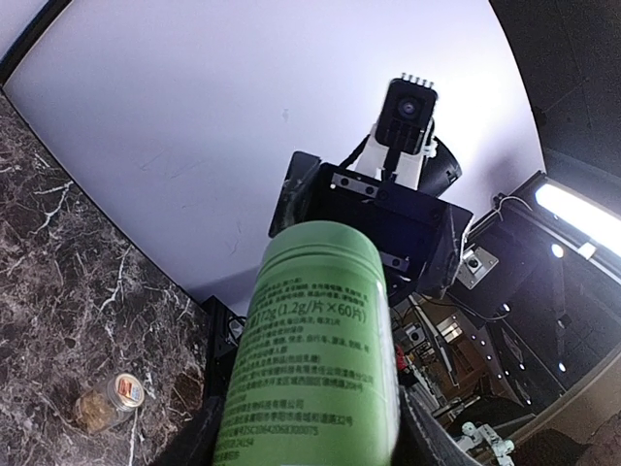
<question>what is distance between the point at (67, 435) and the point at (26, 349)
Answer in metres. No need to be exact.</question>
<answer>approx. 0.11 metres</answer>
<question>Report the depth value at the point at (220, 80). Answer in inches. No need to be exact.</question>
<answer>approx. 22 inches</answer>
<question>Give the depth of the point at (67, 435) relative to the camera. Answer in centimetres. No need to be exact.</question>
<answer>approx. 25 centimetres</answer>
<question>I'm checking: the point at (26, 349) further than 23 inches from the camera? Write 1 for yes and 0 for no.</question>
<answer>0</answer>
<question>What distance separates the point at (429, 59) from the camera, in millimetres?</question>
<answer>approx. 601 millimetres</answer>
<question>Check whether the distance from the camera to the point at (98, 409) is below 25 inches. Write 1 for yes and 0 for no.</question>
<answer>1</answer>
